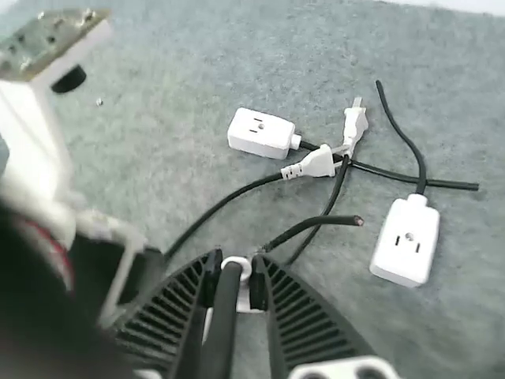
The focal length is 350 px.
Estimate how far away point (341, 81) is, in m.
0.32
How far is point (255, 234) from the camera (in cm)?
25.1
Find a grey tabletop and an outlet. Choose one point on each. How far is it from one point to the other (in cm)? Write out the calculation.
Grey tabletop: pixel (158, 79), depth: about 36.1 cm
Outlet: pixel (260, 133), depth: about 27.5 cm
Difference in the image plane: about 12.3 cm
Depth difference = 36.1 - 27.5 = 8.6 cm
Total distance = sqrt(difference in the image plane^2 + depth difference^2) = sqrt(12.3^2 + 8.6^2) = 15.0 cm
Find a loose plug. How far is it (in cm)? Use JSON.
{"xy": [316, 165], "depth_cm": 25.9}
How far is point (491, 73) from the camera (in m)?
0.30
